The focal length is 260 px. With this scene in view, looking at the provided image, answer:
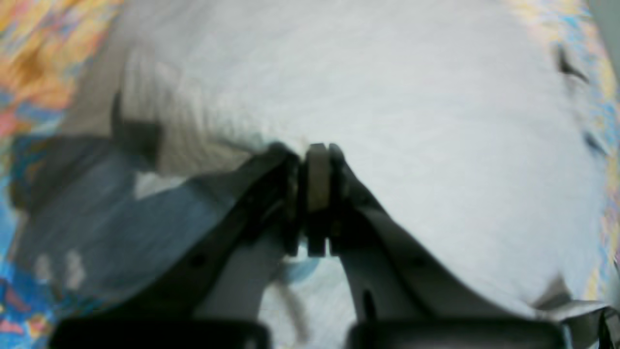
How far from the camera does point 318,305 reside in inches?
7.13

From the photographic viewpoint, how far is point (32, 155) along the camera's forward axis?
0.114 metres

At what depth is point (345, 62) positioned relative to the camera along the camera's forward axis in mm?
192

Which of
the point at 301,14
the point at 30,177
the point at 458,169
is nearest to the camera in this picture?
the point at 30,177

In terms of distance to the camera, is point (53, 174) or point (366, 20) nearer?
point (53, 174)

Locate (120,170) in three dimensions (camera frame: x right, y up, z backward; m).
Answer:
(-0.096, 0.003, -0.129)

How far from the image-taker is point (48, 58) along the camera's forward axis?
0.378 ft

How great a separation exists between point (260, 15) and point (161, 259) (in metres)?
0.152

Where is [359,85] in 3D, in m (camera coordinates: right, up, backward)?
(0.034, 0.069, -0.198)

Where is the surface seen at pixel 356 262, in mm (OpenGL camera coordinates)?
(14, -29, -89)

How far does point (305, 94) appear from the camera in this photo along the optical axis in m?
0.176

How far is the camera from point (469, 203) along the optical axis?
266 millimetres

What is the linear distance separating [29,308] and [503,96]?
1.362ft

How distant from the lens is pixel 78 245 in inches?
4.76

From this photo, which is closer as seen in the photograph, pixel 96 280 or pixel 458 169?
pixel 96 280

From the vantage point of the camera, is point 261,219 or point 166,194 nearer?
point 261,219

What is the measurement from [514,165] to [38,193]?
0.409 m

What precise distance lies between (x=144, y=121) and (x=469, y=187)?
0.918ft

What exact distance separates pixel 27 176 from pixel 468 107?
1.073ft

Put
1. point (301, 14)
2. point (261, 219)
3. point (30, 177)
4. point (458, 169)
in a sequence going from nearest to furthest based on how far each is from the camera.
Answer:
point (261, 219), point (30, 177), point (301, 14), point (458, 169)

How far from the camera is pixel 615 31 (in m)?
0.463

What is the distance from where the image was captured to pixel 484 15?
284mm

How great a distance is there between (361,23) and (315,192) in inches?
6.50
